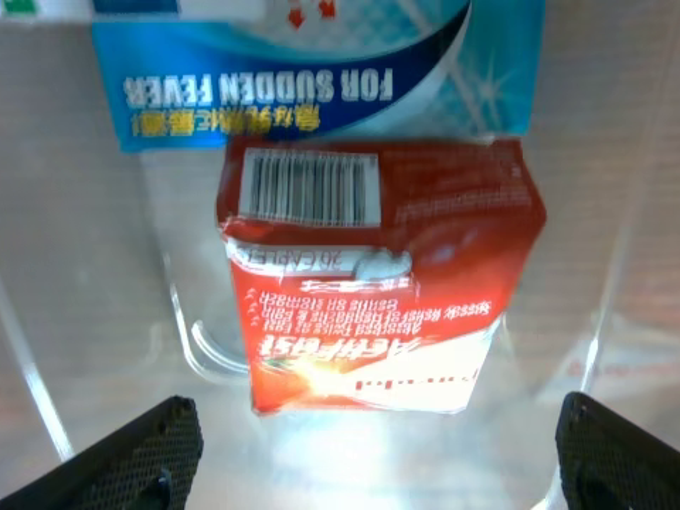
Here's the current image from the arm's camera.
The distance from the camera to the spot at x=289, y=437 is 8 inches.
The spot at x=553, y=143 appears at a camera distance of 6 inches.
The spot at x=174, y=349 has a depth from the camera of 7 inches.
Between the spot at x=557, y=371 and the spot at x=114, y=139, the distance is 7 inches.
